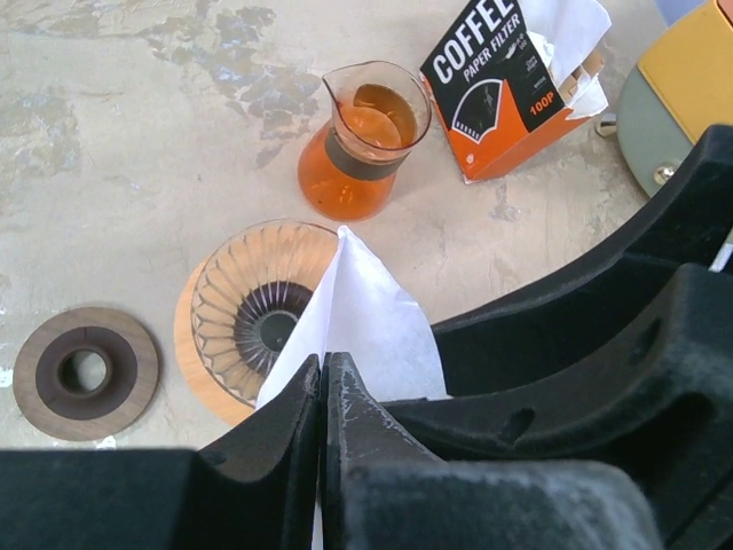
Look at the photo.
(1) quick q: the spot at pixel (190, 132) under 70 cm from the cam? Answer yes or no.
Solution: yes
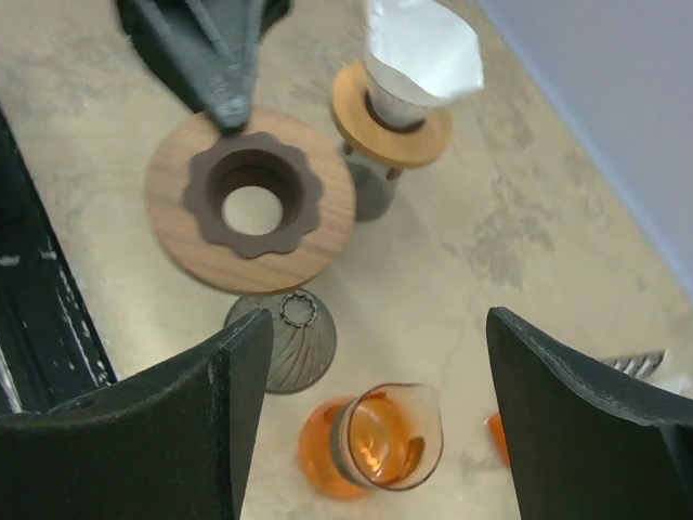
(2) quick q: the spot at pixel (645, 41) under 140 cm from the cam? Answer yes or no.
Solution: yes
